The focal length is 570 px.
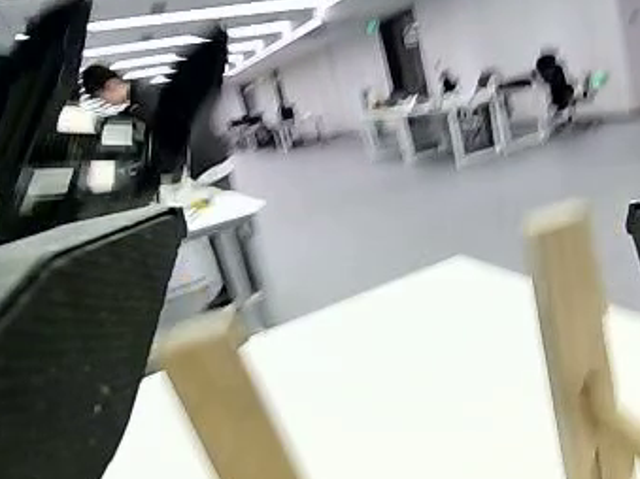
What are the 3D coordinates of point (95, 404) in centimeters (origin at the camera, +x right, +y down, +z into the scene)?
(-2.8, 2.1, 8.0)

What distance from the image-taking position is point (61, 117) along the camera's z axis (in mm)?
256

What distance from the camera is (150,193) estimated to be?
257mm

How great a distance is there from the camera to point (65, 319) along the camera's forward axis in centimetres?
7.4

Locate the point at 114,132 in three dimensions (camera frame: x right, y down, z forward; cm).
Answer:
(-9.0, -4.8, 26.4)

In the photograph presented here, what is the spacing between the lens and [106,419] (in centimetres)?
8.2

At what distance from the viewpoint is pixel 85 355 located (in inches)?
3.07

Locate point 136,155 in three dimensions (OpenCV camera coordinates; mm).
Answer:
(-80, -38, 262)

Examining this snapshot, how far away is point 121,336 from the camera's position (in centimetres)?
8.6

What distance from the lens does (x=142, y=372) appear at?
0.299ft

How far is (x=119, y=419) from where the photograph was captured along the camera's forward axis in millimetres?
85

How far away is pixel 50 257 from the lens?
0.237 feet
